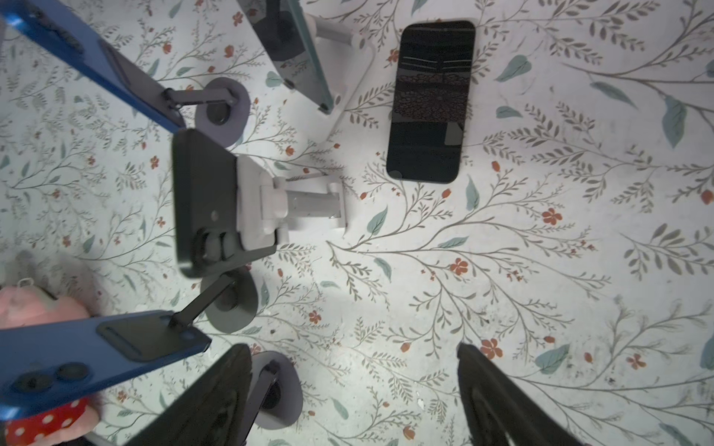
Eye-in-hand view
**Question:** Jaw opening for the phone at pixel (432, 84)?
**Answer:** 7.1 centimeters

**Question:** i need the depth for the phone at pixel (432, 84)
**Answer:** 24.7 centimeters

